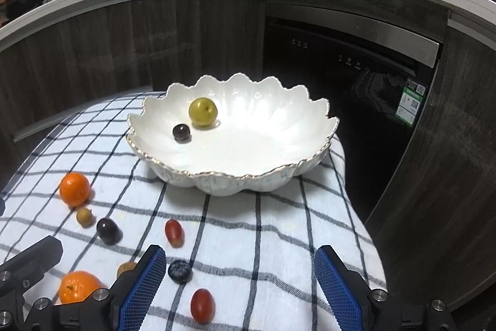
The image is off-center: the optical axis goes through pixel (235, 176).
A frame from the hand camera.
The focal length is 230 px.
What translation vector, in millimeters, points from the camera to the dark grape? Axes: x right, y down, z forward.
(-87, -78, 333)
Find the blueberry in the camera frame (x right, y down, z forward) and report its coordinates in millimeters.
(-52, 76, 187)
